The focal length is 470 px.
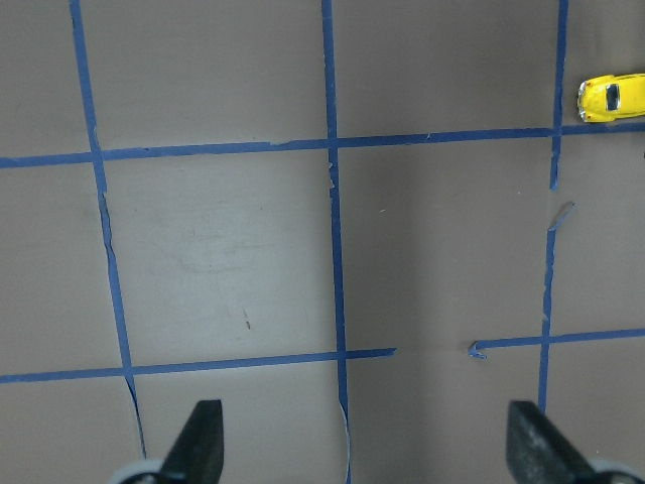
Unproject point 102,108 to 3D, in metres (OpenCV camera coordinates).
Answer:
(-0.224, -0.136, 0.469)

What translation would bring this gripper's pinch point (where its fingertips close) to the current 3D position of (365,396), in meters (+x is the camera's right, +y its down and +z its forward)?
(0.035, 0.124, 0.394)

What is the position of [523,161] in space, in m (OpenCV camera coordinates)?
(0.215, -0.089, 0.507)

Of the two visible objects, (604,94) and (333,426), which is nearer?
(604,94)

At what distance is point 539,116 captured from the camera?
498mm

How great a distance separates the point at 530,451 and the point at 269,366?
43.6 centimetres

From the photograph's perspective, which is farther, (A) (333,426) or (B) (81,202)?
(A) (333,426)

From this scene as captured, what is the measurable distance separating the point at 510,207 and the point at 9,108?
530 mm

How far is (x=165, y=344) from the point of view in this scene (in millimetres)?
526

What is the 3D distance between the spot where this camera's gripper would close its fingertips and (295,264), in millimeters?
360

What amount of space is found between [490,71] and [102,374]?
537 millimetres

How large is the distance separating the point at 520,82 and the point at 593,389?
14.90 inches

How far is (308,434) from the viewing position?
1.838 feet

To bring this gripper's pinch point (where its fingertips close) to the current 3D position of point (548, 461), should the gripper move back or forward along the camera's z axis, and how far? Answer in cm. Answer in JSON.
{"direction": "back", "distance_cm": 4.3}

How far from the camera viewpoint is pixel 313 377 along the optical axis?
0.545 m

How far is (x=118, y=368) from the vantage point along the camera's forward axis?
0.528m

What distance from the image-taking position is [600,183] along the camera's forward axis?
1.698 feet

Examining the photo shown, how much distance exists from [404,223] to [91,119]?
34.2 cm

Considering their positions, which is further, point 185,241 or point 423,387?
point 423,387

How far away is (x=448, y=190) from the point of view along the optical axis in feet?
1.668

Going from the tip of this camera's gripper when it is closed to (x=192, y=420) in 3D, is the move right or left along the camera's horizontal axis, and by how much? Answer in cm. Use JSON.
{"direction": "left", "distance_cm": 4.9}

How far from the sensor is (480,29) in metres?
0.476

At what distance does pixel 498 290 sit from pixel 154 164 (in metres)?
0.402

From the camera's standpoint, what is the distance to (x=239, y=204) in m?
0.497

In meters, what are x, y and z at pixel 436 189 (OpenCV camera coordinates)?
(0.121, -0.059, 0.507)
